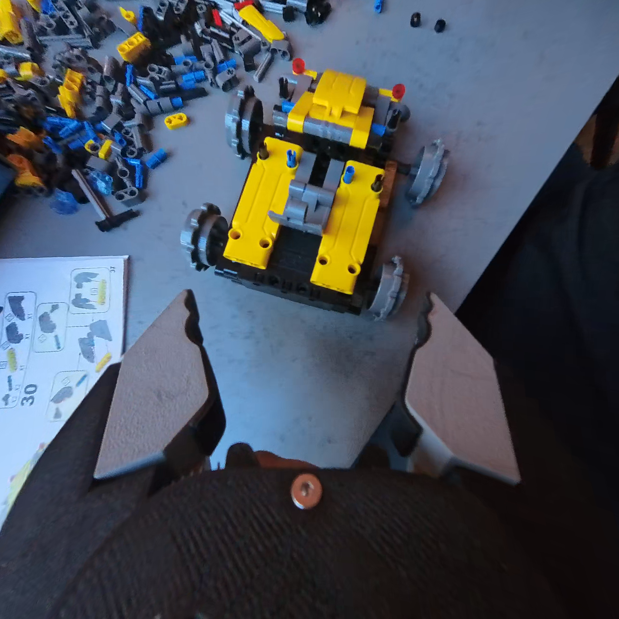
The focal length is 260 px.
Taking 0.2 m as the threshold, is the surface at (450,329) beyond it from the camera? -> nope
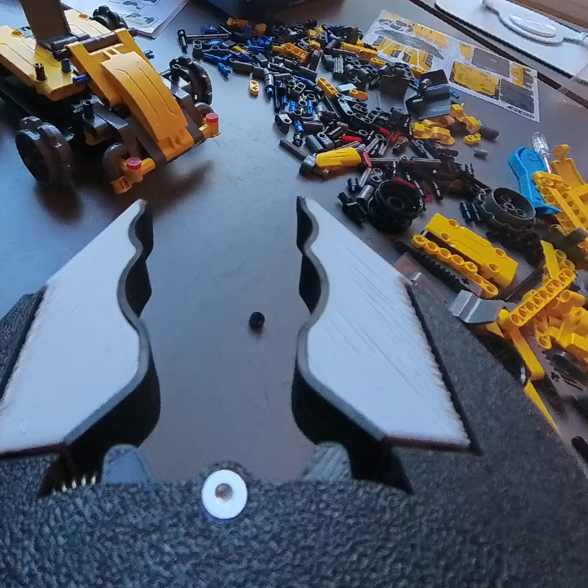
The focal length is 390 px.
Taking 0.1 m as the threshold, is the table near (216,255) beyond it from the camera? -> yep
